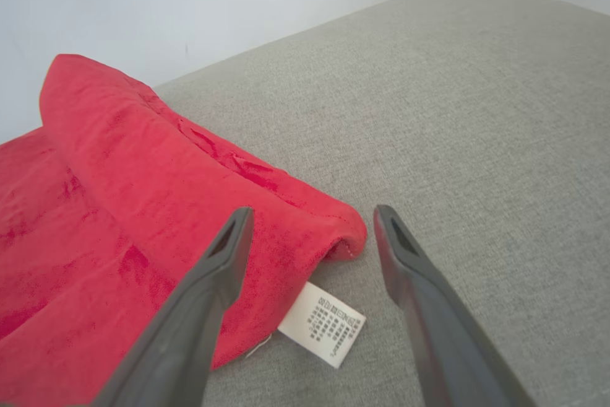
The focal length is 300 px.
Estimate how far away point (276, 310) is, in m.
0.142
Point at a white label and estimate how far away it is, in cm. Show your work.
Position in the image: (322, 323)
Endpoints: (292, 305), (353, 344)
Size in pixels = sqrt((353 - 292)**2 + (344 - 305)**2) = 72 px
Real size ~ 3.4 cm
Depth = focal length * real size / size in pixels = 300 * 3.4 / 72 = 14.2 cm
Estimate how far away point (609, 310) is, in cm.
11.5
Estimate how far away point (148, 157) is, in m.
0.195
